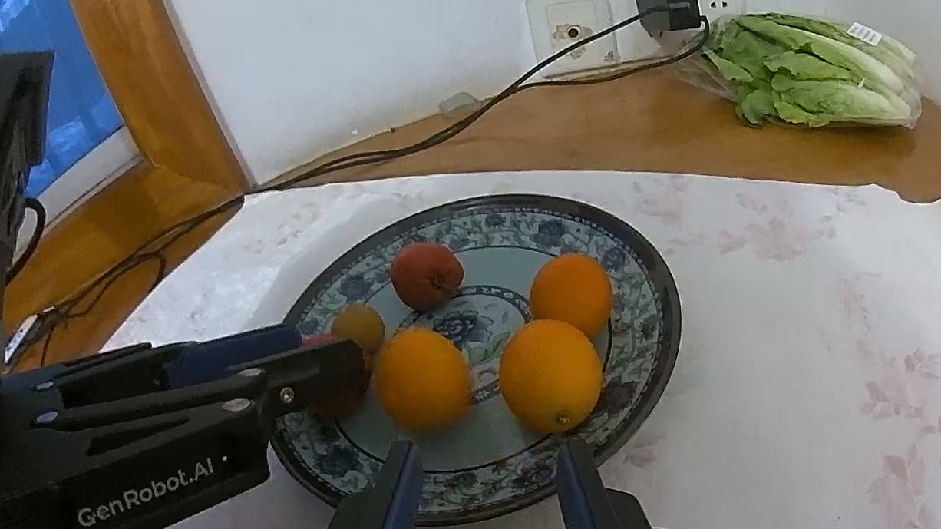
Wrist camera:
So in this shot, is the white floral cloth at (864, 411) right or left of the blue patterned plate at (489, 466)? right
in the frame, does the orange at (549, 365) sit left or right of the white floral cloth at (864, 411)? left
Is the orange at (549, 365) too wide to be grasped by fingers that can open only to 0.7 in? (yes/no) yes
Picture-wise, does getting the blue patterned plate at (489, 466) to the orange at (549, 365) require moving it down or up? up
